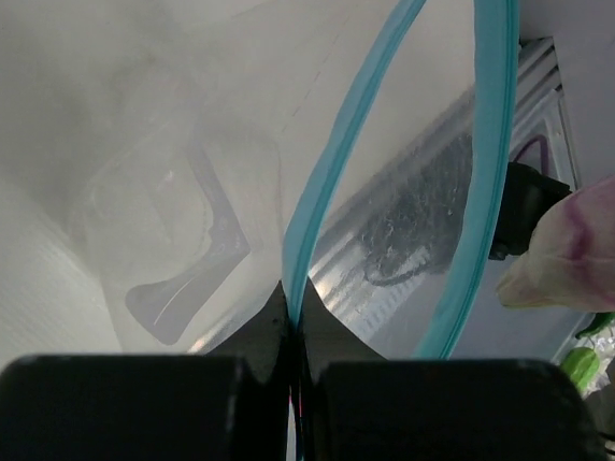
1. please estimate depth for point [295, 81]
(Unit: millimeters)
Approx. 385 mm
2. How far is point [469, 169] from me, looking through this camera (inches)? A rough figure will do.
Approx. 21 in
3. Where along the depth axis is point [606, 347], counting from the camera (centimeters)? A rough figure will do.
Approx. 94 cm
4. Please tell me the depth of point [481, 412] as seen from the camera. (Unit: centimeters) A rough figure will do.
Approx. 3 cm
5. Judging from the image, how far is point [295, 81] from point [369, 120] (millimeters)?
Approx. 96 mm
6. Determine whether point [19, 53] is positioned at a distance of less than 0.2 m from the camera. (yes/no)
No
